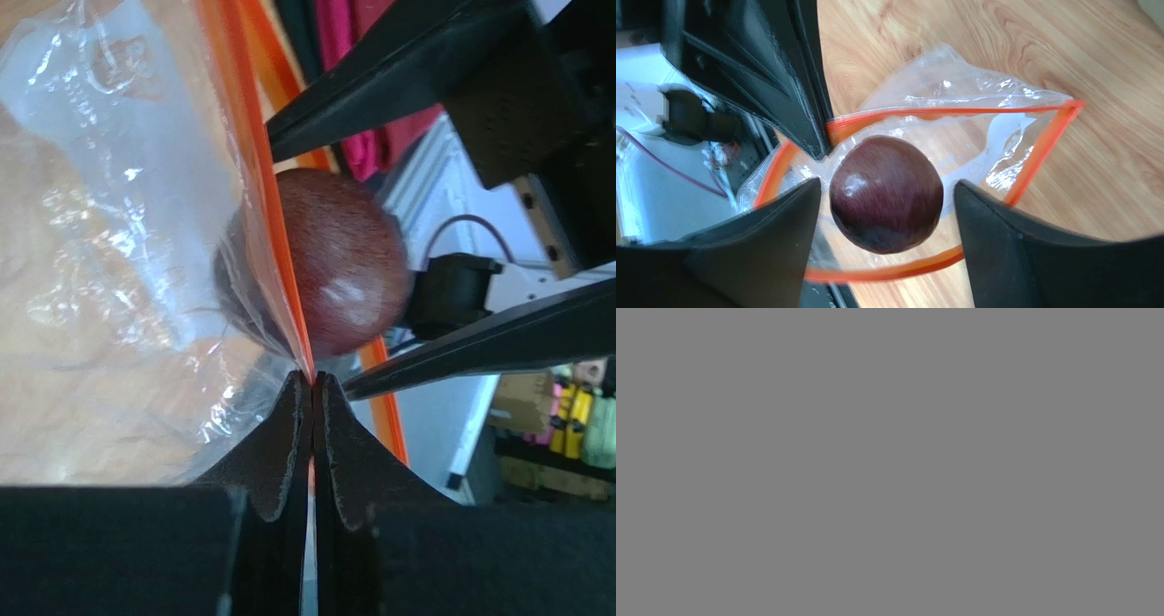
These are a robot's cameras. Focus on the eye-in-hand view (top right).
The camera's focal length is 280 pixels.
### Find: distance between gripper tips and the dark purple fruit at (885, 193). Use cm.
2.7 cm.

